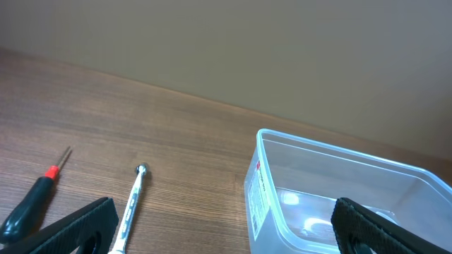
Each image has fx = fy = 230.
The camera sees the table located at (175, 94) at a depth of 0.581 m.
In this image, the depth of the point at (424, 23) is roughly 0.525 m.
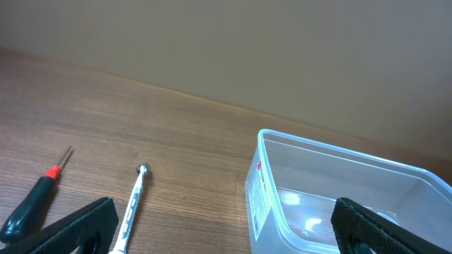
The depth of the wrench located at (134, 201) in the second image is 0.269 m.
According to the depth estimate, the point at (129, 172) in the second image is 0.324 m from the camera.
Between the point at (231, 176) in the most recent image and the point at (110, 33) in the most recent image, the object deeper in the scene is the point at (110, 33) in the most recent image.
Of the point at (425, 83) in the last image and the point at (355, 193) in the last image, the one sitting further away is the point at (425, 83) in the last image.
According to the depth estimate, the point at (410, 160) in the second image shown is 0.660 m from the camera.
